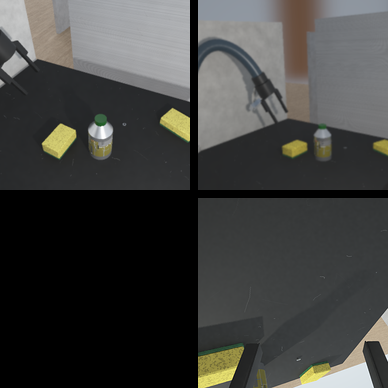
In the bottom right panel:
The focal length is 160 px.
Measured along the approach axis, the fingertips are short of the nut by 17.1 cm.
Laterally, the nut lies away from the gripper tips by 3.0 cm to the left.
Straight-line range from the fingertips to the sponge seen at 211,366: 19.6 cm.
